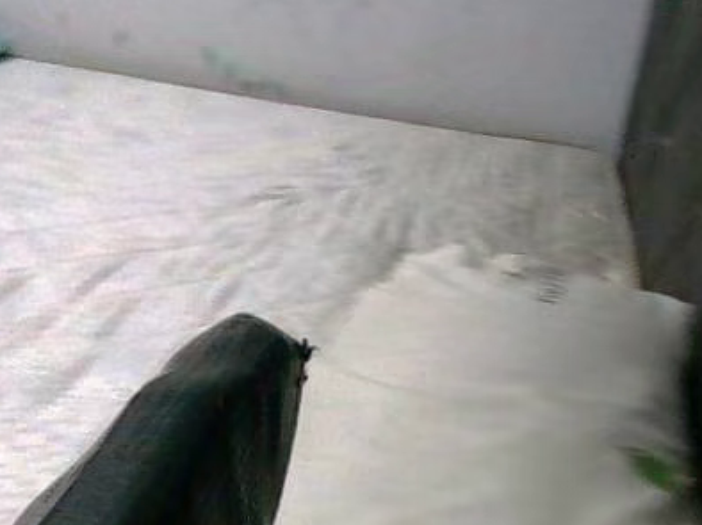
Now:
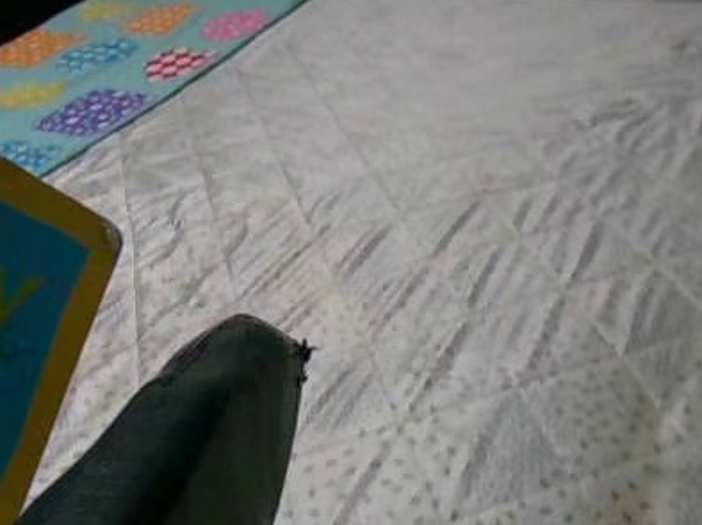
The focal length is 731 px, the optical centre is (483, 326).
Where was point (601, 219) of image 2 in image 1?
[242, 276]
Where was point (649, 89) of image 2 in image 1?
[307, 178]
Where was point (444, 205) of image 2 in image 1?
[94, 258]
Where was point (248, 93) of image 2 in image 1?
out of view
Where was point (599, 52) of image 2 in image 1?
[271, 146]
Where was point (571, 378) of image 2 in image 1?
hidden
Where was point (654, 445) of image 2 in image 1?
hidden
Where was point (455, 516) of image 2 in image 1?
hidden
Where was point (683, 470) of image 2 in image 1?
hidden
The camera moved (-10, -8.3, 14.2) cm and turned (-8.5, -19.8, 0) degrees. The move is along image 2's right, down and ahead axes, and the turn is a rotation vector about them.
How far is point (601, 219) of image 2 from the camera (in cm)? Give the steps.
Same point in image 1: (242, 276)
Lens distortion: small
Without the rotation = (242, 276) rotated by (8.5, 19.8, 0) degrees = (501, 169)
Shift in x = 501 - 601 = -100 px
Pixels from centre = 501 - 483 = 18 px
Depth = (focal length × move right - pixels from centre × move ahead) / shift = (731 × (-10) - 18 × 14.2) / (-100) = (-7310 - 255.6) / (-100) = -7565.6 / (-100) = 75.7 cm
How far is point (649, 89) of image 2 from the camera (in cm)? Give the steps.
Same point in image 1: (307, 178)
Lens distortion: small
Without the rotation = (307, 178) rotated by (8.5, 19.8, 0) degrees = (562, 65)
Shift in x = 562 - 649 = -87 px
Pixels from centre = 562 - 483 = 79 px
Depth = (focal length × move right - pixels from centre × move ahead) / shift = (731 × (-10) - 79 × 14.2) / (-87) = (-7310 - 1121.8) / (-87) = -8431.8 / (-87) = 96.9 cm
